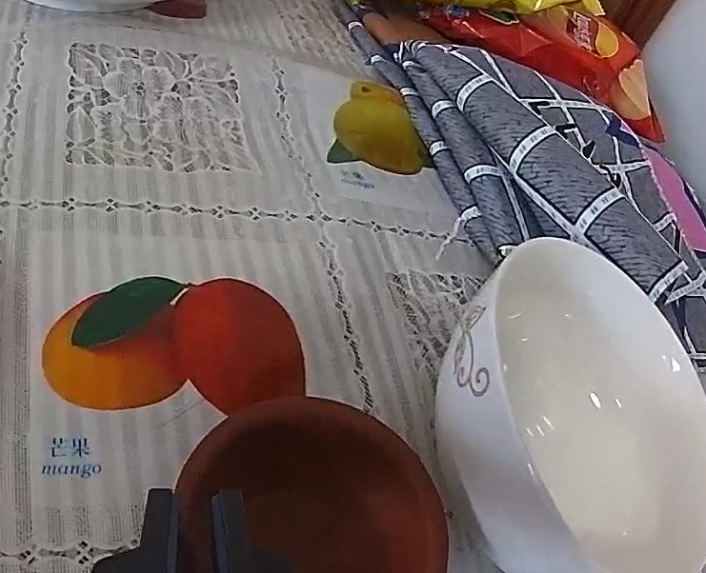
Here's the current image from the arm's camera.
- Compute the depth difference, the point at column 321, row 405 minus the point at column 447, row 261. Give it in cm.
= -10.8
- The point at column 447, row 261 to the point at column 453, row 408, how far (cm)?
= 10.6
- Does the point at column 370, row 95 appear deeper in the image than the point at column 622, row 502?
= Yes.
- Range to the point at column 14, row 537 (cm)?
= 12.1
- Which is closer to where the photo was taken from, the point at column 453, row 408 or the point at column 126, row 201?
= point at column 453, row 408
